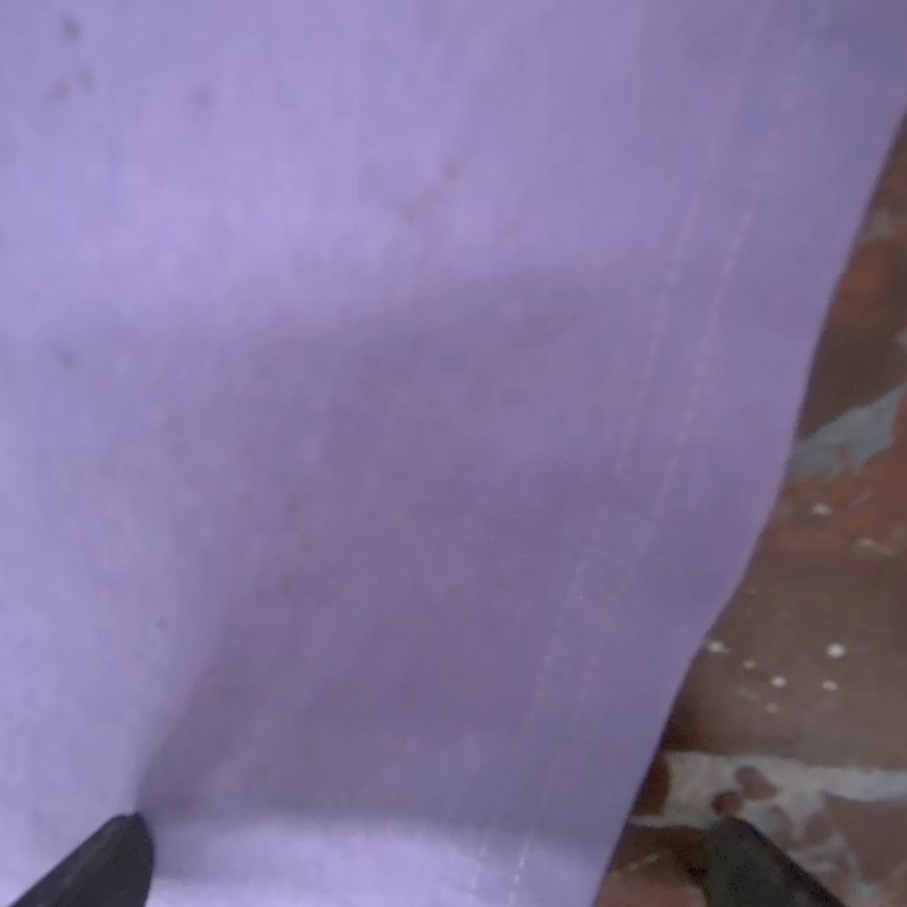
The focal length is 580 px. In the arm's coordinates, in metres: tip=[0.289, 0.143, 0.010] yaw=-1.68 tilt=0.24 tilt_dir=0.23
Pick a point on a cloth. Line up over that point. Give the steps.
Cloth: at (215, 371)
Where the gripper would land: (415, 828)
Offset right in the image ≈ -0.028 m
Offset up in the image ≈ 0.070 m
Image right, in the arm's axes = (cos(yaw), sin(yaw)) = (cos(-1.68), sin(-1.68)) = (-0.109, -0.994)
Image up, in the arm's axes = (-sin(yaw), cos(yaw)) = (0.994, -0.109)
Move = offset right * image right + offset up * image up = -0.028 * (-0.109, -0.994) + 0.070 * (0.994, -0.109) = (0.073, 0.020) m
Target = tip + move = (0.289, 0.143) + (0.073, 0.020) = (0.362, 0.163) m
Length of the move = sqrt(0.073^2 + 0.020^2) = 0.076 m
Already lined up (within 0.02 m)? 0.076 >= 0.02, so no
